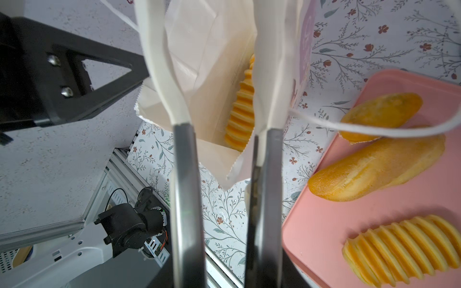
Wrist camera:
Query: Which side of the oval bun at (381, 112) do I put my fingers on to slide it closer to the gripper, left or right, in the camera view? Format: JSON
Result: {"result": "right"}
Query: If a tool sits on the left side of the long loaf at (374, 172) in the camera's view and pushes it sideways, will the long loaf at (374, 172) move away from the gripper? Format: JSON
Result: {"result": "yes"}
